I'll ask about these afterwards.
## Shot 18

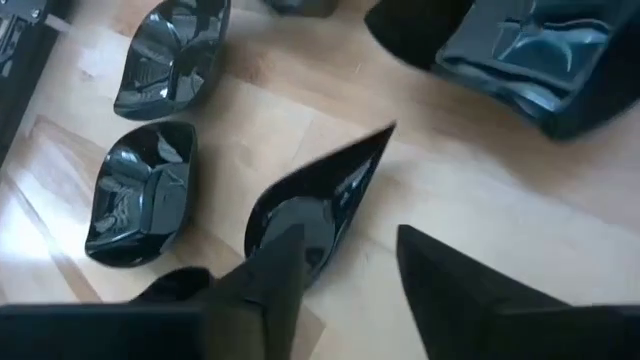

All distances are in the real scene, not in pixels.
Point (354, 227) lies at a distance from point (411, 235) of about 5.1cm.
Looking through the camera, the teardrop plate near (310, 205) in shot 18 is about 13.3cm away.
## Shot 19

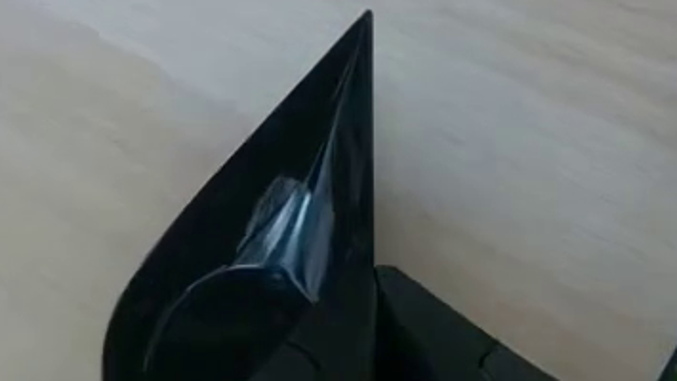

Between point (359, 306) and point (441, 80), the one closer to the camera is point (359, 306).
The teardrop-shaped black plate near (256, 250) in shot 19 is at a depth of 10.5cm.
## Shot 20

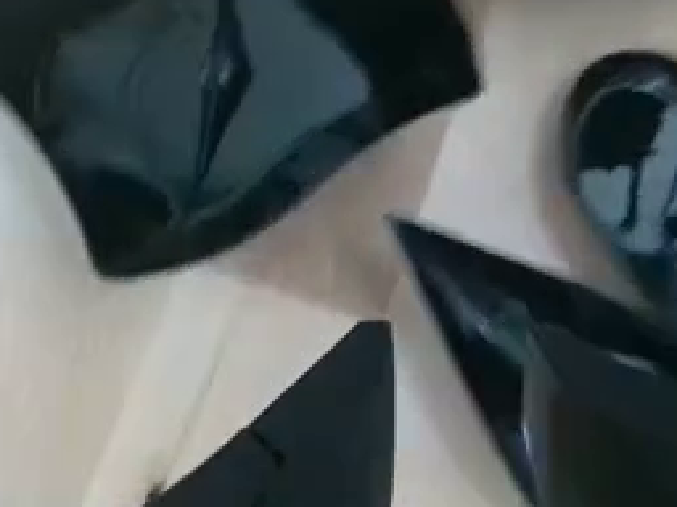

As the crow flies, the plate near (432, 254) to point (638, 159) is 5.4cm.
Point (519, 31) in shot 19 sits 12.1cm from the camera.
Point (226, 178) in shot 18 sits 18.9cm from the camera.
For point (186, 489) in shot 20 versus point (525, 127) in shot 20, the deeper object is point (525, 127) in shot 20.
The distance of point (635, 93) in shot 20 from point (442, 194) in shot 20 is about 5.0cm.
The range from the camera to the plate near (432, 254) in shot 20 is 17.7cm.
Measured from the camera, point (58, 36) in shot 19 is 13.0cm away.
